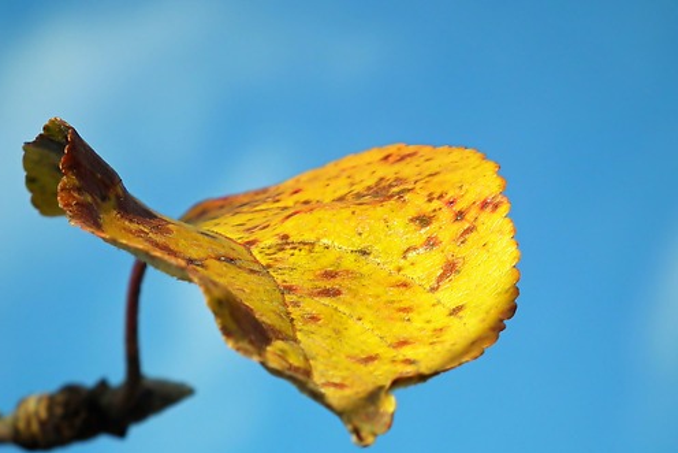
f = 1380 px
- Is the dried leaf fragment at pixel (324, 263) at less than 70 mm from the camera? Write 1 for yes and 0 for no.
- 0
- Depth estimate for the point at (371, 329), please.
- 13.2 cm
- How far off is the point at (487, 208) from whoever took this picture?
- 14.5 cm
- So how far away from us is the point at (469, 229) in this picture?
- 14.4 cm
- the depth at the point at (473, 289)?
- 13.5 cm
